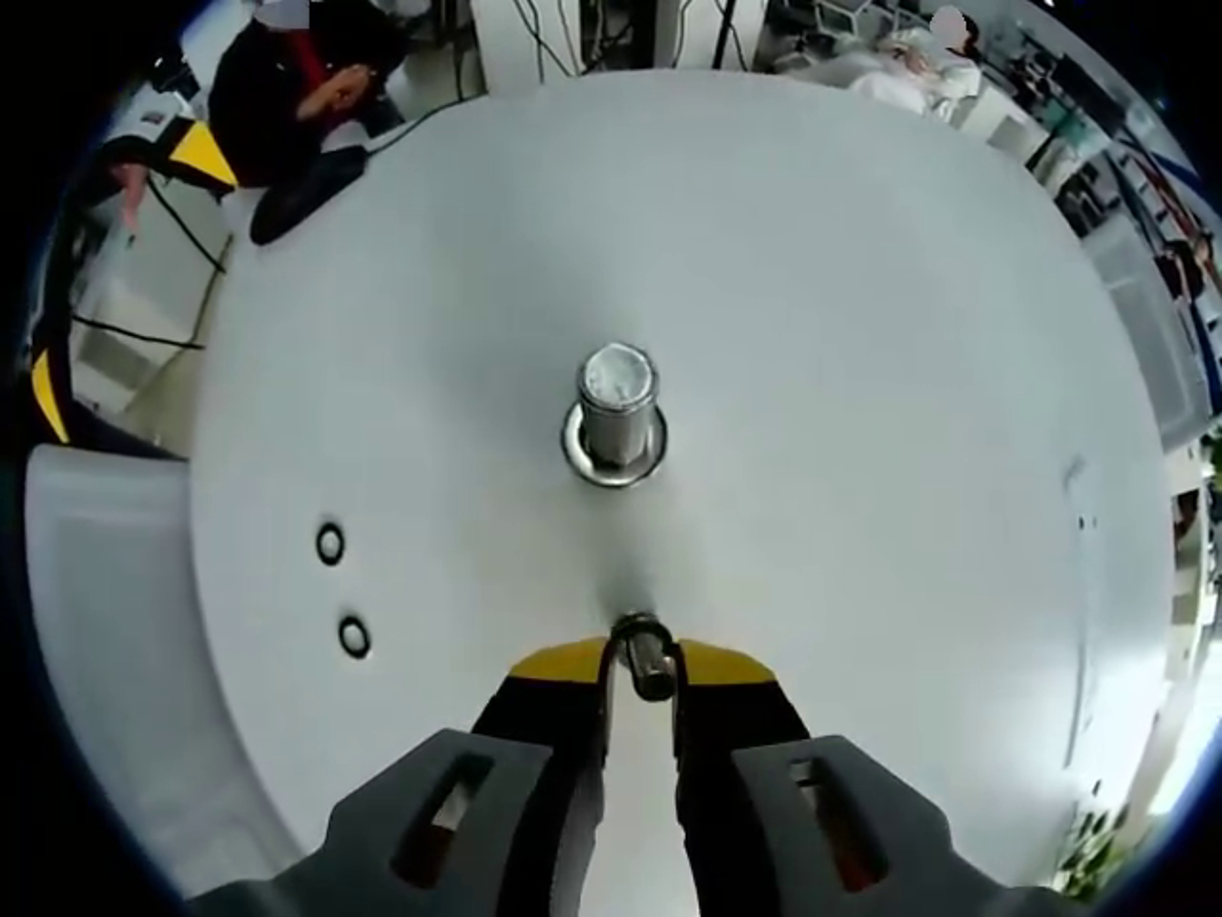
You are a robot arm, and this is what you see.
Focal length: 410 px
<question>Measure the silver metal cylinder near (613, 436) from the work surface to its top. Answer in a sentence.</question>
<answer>Its top is 0.066 m up.</answer>
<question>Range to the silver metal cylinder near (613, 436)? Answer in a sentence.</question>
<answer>I'd say 0.103 m.</answer>
